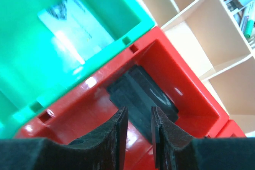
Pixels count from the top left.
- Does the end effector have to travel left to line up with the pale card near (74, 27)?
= Yes.
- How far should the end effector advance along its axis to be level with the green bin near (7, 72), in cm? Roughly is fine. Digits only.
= 5
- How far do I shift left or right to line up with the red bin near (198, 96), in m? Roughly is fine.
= right 0.06
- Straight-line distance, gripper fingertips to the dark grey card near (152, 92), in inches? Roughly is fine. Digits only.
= 3
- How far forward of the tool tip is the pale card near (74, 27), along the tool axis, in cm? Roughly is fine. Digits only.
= 11
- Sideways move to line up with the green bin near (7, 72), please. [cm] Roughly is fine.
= left 15
